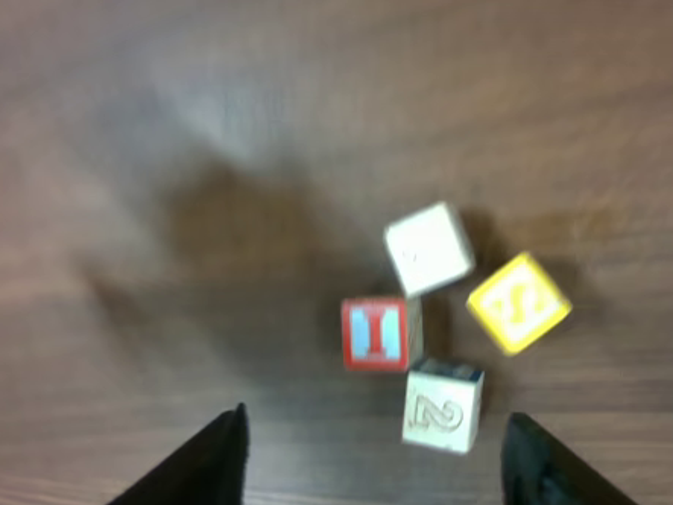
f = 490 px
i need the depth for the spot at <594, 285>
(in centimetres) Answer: roughly 20.6 centimetres
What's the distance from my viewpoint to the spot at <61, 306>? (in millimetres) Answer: roughly 333 millimetres
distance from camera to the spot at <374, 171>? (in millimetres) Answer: roughly 246 millimetres
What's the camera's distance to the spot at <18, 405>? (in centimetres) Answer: roughly 35.1 centimetres
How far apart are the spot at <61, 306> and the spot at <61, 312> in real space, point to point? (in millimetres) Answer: roughly 4 millimetres
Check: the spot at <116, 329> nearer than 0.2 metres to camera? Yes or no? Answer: no
